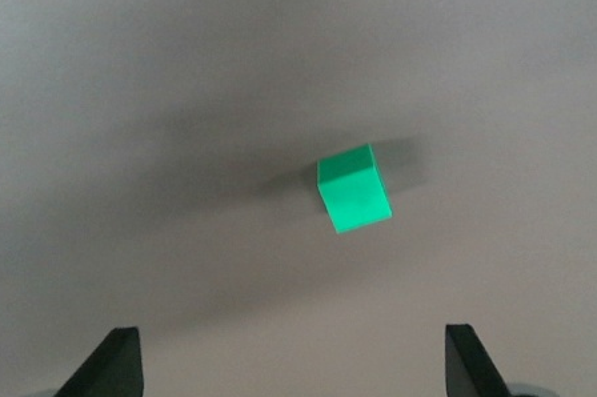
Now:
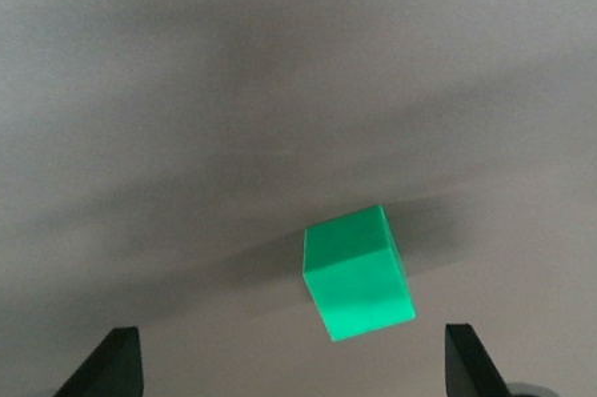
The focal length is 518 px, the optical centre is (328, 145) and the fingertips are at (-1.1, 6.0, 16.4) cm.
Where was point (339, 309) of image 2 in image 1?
[341, 210]
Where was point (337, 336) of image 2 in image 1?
[340, 229]
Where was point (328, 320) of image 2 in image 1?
[333, 216]
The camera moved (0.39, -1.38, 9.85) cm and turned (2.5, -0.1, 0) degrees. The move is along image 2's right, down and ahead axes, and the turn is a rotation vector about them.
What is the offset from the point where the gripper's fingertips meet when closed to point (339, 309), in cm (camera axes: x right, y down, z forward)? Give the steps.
Same point in image 1: (341, 210)
Lens distortion: small
With the camera's turn undone = (341, 210) rotated by (-2.5, 0.1, 0) degrees = (342, 233)
Disparity in y = 233 − 309 = -76 px
Pixels from centre = 233 − 145 = 88 px
Depth = (focal length × move down − pixels from centre × move ahead) ÷ disparity = (518 × (-1.38) − 88 × 9.85) ÷ (-76) = (-714.84 − 866.8) ÷ (-76) = -1581.64 ÷ (-76) = 20.8 cm
Right of the camera = (x − centre x) × depth ÷ focal length = (339 − 328) × 20.8 ÷ 518 = 0.4 cm
Down from the camera = (y − centre y) × depth ÷ focal length = (309 − 145) × 20.8 ÷ 518 = 6.6 cm
From the fingertips = (right, down, depth) − fingertips = (0.4, 6.6, 20.8) − (-1.1, 6.0, 16.4) = (1.5, 0.6, 4.4) cm
Between the fingers? no
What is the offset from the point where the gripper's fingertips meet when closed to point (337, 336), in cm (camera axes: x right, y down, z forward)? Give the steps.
Same point in image 1: (340, 229)
Lens distortion: small
With the camera's turn undone = (340, 229) rotated by (-2.5, 0.1, 0) degrees = (341, 252)
Disparity in y = 252 − 336 = -84 px
Pixels from centre = 252 − 145 = 107 px
Depth = (focal length × move down − pixels from centre × move ahead) ÷ disparity = (518 × (-1.38) − 107 × 9.85) ÷ (-84) = (-714.84 − 1053.95) ÷ (-84) = -1768.79 ÷ (-84) = 21.1 cm
Right of the camera = (x − centre x) × depth ÷ focal length = (337 − 328) × 21.1 ÷ 518 = 0.4 cm
Down from the camera = (y − centre y) × depth ÷ focal length = (336 − 145) × 21.1 ÷ 518 = 7.8 cm
From the fingertips = (right, down, depth) − fingertips = (0.4, 7.8, 21.1) − (-1.1, 6.0, 16.4) = (1.5, 1.8, 4.7) cm
Between the fingers? no
